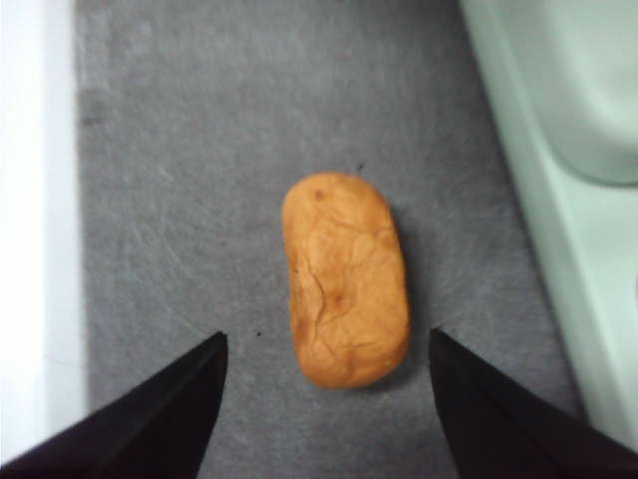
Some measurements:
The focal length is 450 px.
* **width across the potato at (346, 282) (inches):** 1.8
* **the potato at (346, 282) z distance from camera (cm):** 17.4
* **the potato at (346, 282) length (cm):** 8.9
